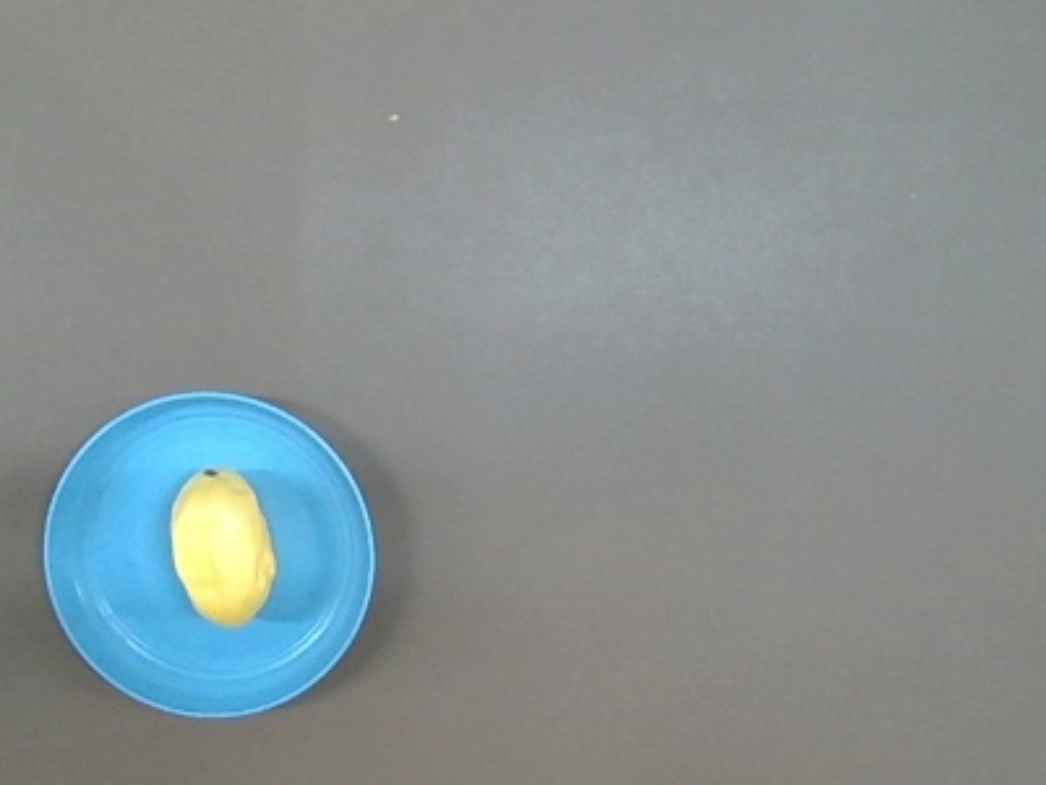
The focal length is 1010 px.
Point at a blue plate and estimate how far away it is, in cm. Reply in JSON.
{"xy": [126, 616], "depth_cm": 62.1}
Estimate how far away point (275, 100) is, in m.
0.595
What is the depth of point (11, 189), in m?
0.600
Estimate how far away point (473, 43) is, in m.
0.591
